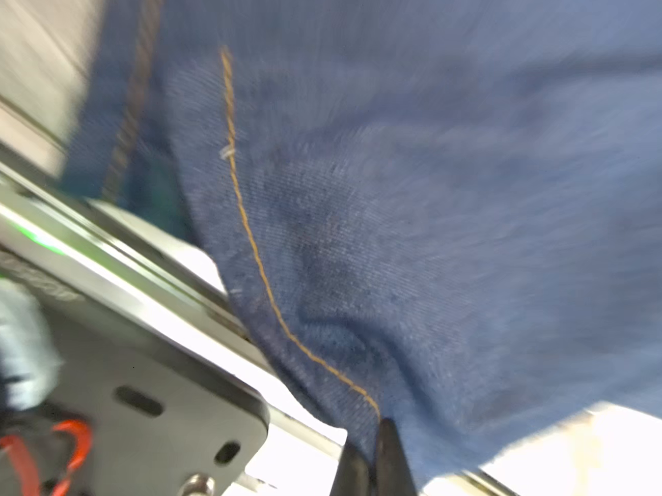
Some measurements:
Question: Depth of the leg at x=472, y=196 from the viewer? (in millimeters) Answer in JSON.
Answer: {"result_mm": 112}

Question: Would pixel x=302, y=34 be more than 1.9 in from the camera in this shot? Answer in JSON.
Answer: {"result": true}

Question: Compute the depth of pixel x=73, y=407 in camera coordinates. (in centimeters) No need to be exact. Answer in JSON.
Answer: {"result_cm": 12}

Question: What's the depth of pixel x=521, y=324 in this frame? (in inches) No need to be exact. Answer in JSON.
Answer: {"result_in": 5}

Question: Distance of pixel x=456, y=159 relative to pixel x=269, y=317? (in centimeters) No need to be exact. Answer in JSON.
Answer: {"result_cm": 8}

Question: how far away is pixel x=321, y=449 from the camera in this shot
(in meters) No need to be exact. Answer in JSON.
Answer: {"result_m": 0.15}

